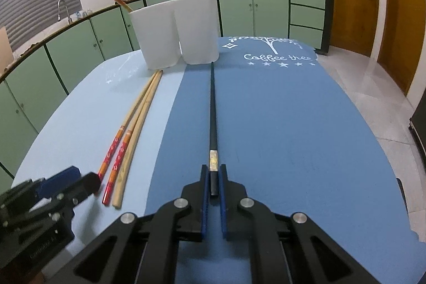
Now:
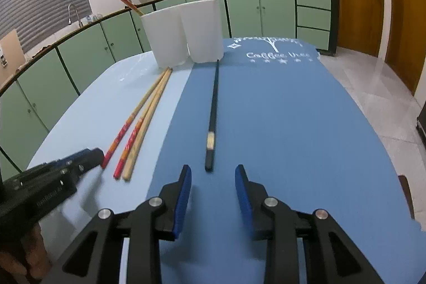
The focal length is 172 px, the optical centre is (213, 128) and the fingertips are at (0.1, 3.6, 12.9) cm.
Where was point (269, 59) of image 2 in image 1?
[268, 61]
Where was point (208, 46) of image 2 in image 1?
[202, 46]
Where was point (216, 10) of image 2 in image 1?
[212, 7]
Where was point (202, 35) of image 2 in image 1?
[195, 34]
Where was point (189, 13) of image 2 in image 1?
[182, 9]
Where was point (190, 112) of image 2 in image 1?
[185, 123]
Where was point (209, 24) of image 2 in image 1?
[204, 22]
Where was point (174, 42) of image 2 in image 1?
[165, 40]
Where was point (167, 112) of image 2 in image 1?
[159, 122]
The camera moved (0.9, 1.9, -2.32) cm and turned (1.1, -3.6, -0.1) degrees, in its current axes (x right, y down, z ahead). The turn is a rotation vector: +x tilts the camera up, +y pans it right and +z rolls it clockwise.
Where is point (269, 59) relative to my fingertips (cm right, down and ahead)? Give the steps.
Match in image 1: (268, 61)
Lens distortion: significant, but it mostly cancels in the depth
Corrected for the turn = (268, 61) rotated by (-1.1, 3.6, 0.1) degrees = (280, 63)
Disparity in x = 280 - 269 = 11 px
Pixels from centre = 280 - 213 = 67 px
Depth = (focal length * move right - pixels from centre * move ahead) / disparity = (172 * 0.9 - 67 * (-2.32)) / 11 = (154.8 - (-155.44)) / 11 = 310.24 / 11 = 28.2 cm
Right of the camera ~ 10.1 cm
Down from the camera ~ -12.6 cm
From the fingertips = (right, down, depth) - fingertips = (10.1, -12.6, 28.2) - (0.1, 3.6, 12.9) = (10.0, -16.2, 15.3) cm
Between the fingers? no
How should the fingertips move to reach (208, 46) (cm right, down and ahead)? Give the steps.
Match in image 1: (202, 46)
Lens distortion: small
Corrected for the turn = (202, 46) rotated by (-1.1, 3.6, 0.1) degrees = (213, 50)
Disparity in x = 213 - 208 = 5 px, too small to triangulate
Estimated depth ~ 29.2 cm
Right of the camera ~ -0.9 cm
Down from the camera ~ -15.1 cm
From the fingertips = (right, down, depth) - fingertips = (-0.9, -15.1, 29.2) - (0.1, 3.6, 12.9) = (-1.0, -18.7, 16.3) cm
Between the fingers? no
